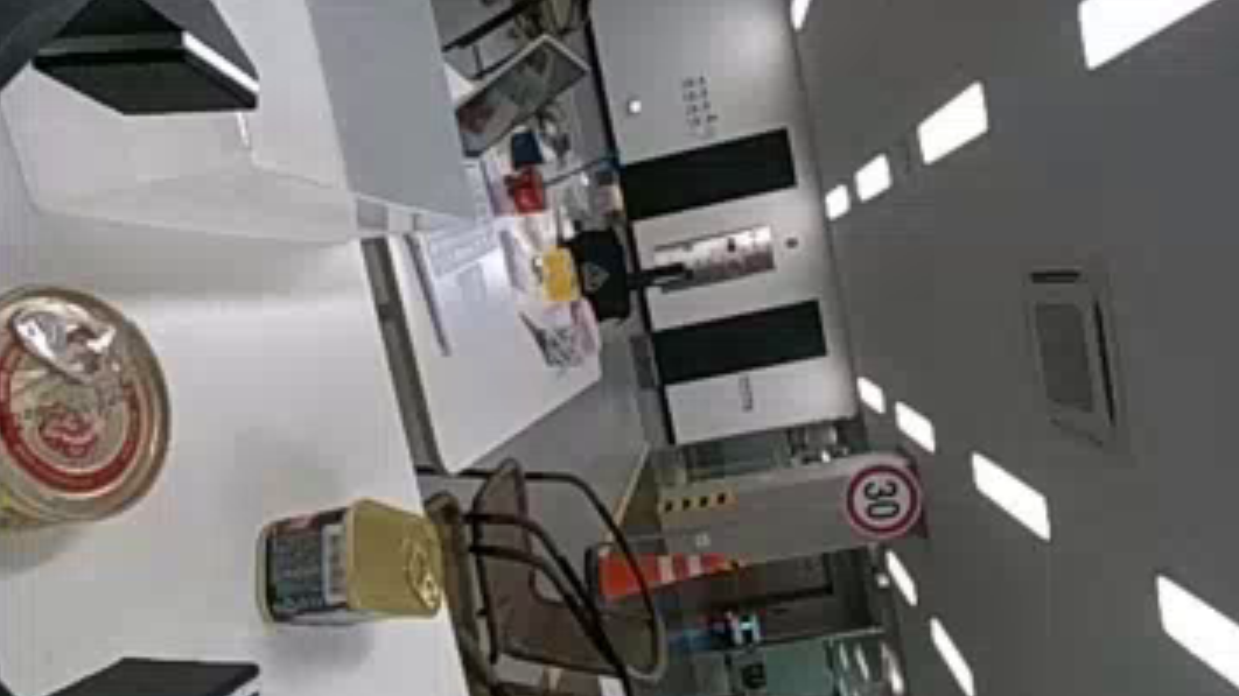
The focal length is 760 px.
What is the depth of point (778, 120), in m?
7.416
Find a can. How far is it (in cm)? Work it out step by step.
Pixel: (78, 393)
Edges: (80, 295), (80, 519)
Size in the image = 519 - 295 = 224 px
Physical size ≈ 7.4 cm
Distance = focal length · physical size / size in the image = 760 · 7.4 / 224 = 25.1 cm
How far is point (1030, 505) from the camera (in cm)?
409.1
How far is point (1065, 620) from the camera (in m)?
3.928
